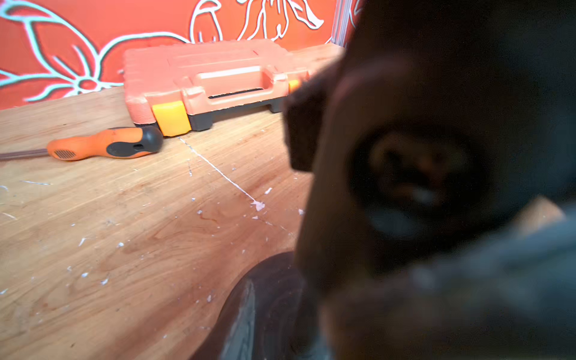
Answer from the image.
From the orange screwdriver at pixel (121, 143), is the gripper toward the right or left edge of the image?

right

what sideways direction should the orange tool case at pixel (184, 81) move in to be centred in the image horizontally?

right

